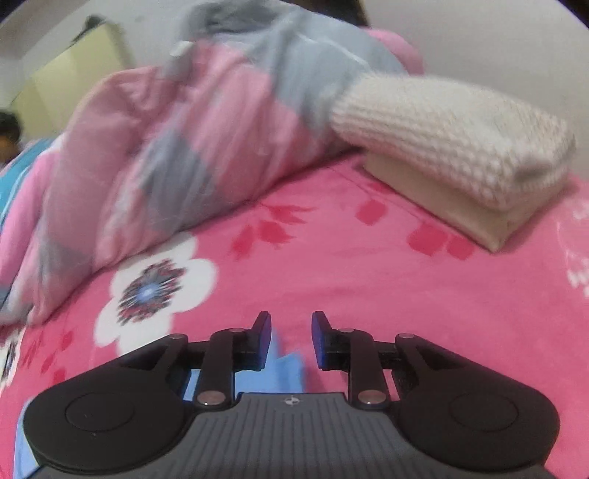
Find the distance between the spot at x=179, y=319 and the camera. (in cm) 30.1 centimeters.
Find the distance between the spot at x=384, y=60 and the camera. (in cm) 38.8 centimeters.
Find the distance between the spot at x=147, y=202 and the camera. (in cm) 38.7 centimeters.
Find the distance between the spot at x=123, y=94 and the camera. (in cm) 40.0 centimeters.
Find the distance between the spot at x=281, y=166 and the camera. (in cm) 43.3 centimeters.
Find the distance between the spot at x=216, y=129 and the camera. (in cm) 37.8 centimeters.
